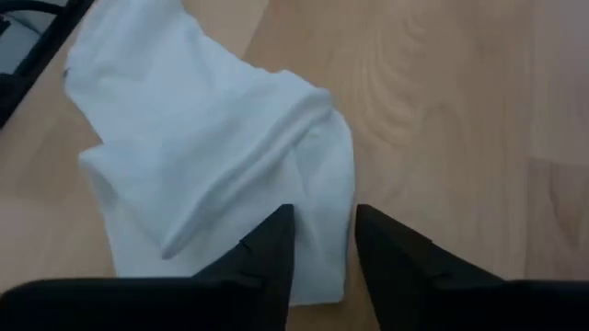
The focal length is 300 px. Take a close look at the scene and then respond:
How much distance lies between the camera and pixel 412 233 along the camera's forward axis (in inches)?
3.15

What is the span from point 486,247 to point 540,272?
1.4 cm

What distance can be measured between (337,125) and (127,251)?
0.094m

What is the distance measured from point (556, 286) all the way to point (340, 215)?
71 mm

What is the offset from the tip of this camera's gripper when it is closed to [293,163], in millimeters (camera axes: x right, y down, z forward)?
(-11, -20, 4)

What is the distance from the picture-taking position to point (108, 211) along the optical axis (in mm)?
120

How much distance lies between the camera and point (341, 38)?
0.129m

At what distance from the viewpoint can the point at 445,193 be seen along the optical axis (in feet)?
0.320

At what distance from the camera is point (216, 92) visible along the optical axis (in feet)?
0.430

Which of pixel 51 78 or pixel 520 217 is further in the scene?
pixel 51 78

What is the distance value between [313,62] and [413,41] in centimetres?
4.1

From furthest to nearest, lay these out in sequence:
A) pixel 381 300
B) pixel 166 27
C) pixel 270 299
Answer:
pixel 166 27 → pixel 381 300 → pixel 270 299

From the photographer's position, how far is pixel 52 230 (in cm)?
12.1

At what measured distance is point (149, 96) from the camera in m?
0.138

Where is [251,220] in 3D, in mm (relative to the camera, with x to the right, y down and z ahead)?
(-16, 19, 110)

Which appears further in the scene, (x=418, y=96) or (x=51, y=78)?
(x=51, y=78)

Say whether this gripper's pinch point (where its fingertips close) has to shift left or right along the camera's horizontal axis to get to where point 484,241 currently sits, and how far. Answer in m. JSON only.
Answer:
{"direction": "right", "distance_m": 0.046}

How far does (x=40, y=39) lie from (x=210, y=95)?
11.1 cm

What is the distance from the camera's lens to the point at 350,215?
0.105m

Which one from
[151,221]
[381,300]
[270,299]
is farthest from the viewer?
[151,221]

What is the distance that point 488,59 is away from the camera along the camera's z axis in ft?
0.357

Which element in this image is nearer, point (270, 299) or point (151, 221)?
point (270, 299)

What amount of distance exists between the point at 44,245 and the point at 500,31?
198 millimetres

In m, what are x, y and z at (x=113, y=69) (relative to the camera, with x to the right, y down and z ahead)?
(-0.088, -0.048, 0.144)

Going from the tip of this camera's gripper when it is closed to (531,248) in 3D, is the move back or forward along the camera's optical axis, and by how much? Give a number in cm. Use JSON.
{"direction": "back", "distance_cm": 2.4}

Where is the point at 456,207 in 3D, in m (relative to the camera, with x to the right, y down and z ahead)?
(0.052, 0.013, 0.095)

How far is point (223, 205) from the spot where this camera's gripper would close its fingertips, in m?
0.038
